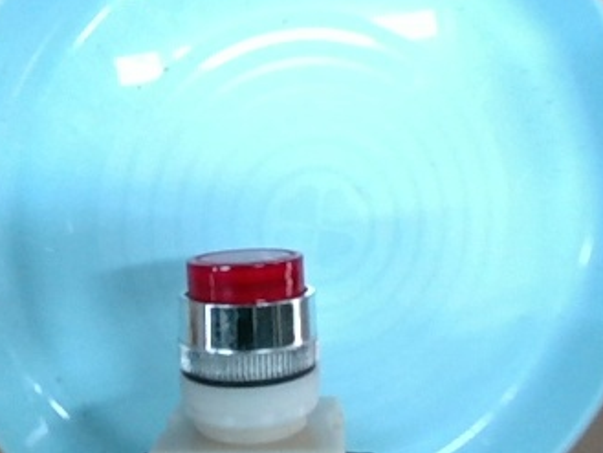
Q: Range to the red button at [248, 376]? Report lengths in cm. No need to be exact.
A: 13 cm
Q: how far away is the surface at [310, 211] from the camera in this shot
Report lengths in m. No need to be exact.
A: 0.20 m
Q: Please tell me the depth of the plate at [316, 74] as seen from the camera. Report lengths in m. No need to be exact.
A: 0.19 m
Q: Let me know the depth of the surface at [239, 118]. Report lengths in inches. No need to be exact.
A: 7 in
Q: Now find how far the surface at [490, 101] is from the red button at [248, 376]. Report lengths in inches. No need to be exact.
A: 5 in
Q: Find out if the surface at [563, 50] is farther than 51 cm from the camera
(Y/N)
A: N
